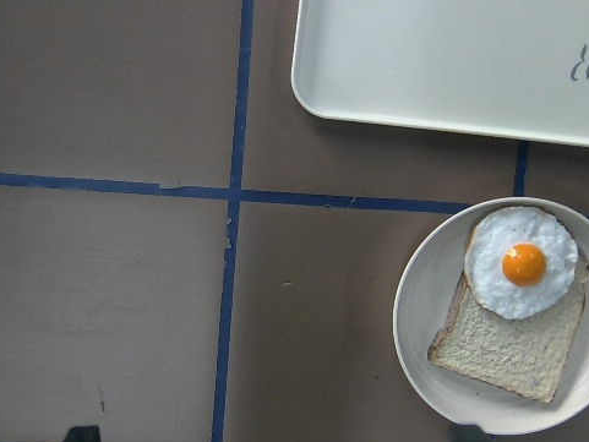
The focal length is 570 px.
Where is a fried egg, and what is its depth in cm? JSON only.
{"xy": [522, 252], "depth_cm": 45.1}
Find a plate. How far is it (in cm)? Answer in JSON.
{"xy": [464, 399], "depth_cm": 48.5}
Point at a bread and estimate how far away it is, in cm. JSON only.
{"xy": [513, 355], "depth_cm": 47.2}
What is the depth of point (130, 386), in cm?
49.7
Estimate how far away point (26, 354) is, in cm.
49.5
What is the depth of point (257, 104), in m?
0.473
